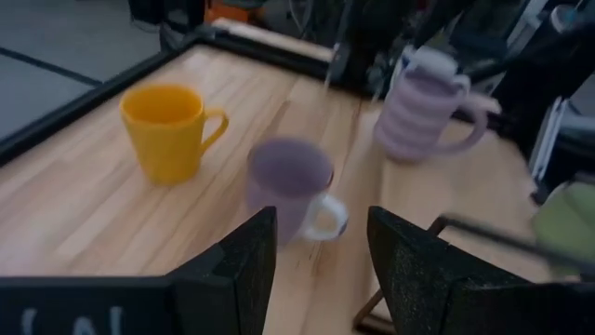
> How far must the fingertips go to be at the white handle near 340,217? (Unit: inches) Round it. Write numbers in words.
seven inches
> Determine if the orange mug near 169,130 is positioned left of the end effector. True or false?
true
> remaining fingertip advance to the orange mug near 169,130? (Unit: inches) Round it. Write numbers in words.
eight inches
